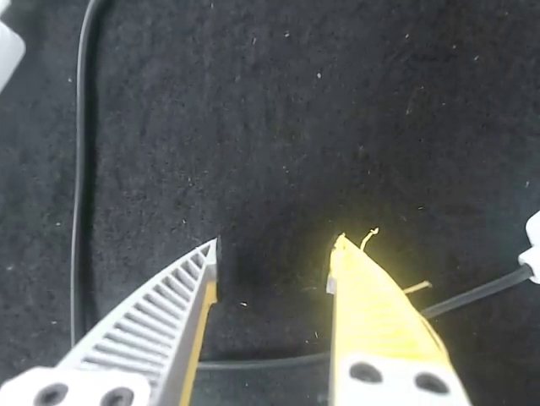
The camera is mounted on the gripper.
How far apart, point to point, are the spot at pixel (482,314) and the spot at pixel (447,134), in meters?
around 0.067 m
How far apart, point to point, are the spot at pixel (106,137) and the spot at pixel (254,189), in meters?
around 0.054 m
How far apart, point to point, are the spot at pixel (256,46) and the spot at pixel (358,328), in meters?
around 0.096 m
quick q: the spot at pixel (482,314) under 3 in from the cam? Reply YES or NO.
NO
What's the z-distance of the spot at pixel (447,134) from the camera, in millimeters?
around 140 mm
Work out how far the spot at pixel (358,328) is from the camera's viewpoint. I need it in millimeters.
around 93 mm
